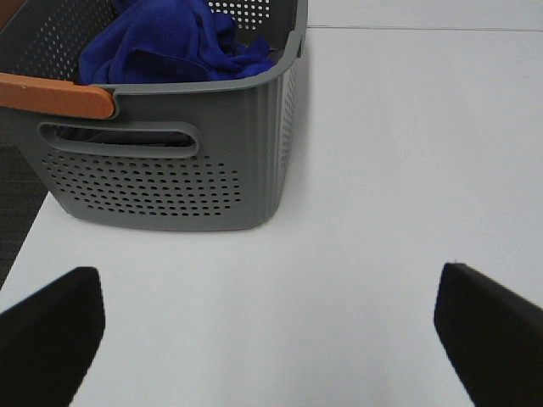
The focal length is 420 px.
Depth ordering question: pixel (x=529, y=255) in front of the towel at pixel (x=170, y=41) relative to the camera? Yes.
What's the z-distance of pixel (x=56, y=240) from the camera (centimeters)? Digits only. 42.5
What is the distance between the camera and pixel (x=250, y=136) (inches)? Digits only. 12.6
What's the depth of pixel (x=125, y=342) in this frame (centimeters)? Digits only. 35.8
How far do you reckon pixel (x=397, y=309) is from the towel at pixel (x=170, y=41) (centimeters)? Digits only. 37.5
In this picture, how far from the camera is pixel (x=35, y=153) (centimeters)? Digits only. 35.0
